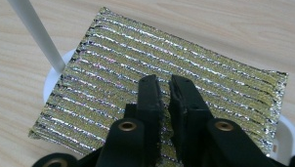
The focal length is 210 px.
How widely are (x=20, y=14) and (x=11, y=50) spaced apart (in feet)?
0.354

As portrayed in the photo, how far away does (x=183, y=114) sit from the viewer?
0.252ft

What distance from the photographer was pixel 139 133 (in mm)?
68

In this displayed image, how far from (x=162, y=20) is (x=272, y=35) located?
0.337ft

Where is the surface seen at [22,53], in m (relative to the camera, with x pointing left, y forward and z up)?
(0.107, 0.178, 0.026)

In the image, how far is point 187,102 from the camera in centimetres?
8.0

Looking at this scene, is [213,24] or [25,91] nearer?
[25,91]

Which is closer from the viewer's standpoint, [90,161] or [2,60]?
[90,161]

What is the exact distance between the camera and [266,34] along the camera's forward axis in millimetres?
195

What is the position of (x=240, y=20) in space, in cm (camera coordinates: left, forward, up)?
(-8.9, 20.3, 6.1)

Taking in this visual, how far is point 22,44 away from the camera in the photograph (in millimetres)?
182

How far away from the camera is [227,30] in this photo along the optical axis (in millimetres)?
196

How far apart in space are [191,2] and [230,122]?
16.9 cm

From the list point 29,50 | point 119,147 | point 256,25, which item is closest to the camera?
point 119,147

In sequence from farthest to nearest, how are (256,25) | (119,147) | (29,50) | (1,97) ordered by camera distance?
(256,25) → (29,50) → (1,97) → (119,147)

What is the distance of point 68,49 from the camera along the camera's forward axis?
0.182 meters

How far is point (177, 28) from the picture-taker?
19.5 centimetres

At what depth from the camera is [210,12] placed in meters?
0.207

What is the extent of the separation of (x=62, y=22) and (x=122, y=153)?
174mm

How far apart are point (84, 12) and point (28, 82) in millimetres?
84

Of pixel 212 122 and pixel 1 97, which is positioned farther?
pixel 1 97

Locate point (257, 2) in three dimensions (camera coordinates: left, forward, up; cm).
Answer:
(-11.2, 21.4, 8.3)
